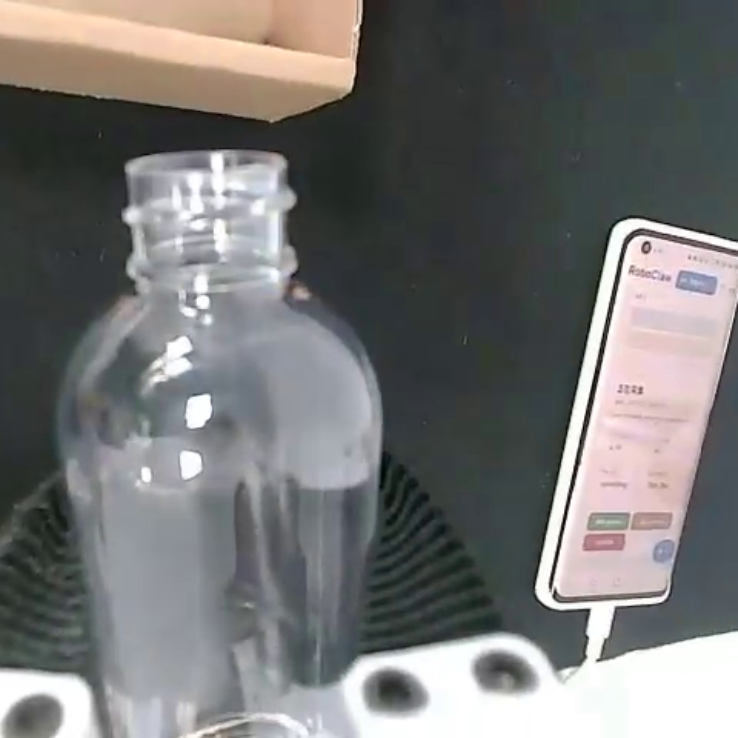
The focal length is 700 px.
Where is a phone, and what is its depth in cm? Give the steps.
Position in the image: (644, 417)
Edge pixels: (595, 606), (683, 229)
Apparent size = √((683 − 595)² + (606 − 229)²) = 387 px
Physical size ≈ 16.0 cm
Distance from the camera = focal length × physical size / apparent size = 700 × 16.0 / 387 = 28.9 cm
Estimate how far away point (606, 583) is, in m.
0.297
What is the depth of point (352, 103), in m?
0.224
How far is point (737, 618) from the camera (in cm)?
33.1
